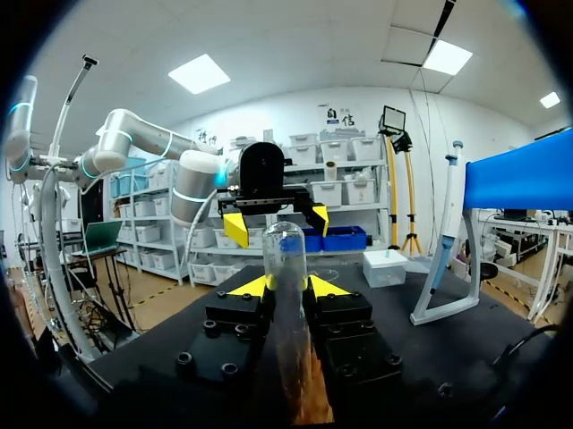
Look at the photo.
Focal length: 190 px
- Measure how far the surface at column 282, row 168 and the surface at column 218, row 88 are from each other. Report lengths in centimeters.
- 257.9 centimeters or so.
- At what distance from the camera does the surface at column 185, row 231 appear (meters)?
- Somewhere near 2.094 meters.
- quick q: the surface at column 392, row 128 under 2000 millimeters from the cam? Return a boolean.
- True
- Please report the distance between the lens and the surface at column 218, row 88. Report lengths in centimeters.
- Roughly 206.7 centimeters.
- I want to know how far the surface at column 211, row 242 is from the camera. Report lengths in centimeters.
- 222.5 centimeters, roughly.
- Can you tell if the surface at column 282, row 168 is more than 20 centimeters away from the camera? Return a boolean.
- True
